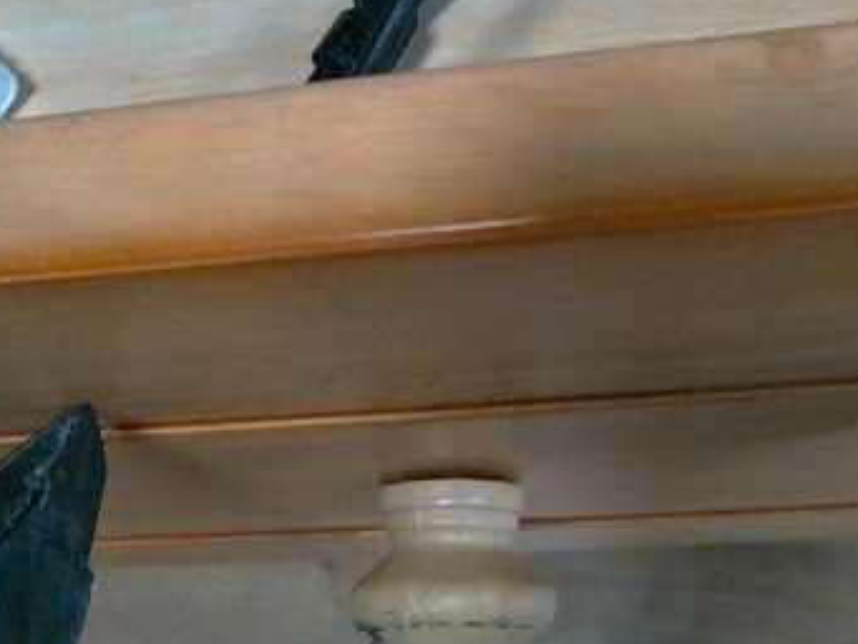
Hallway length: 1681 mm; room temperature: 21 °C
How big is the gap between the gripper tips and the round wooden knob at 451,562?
2.3 centimetres away.

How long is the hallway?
1681 mm

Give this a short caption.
Pale knob below a wooden edge

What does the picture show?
It shows a close view of light brown wooden furniture with a cream-coloured knob, a dark gripper tip at the lower left and a black object at the top.

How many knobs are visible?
There is one knob visible.

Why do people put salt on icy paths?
Salt lowers the freezing point of water, which helps the ice melt.

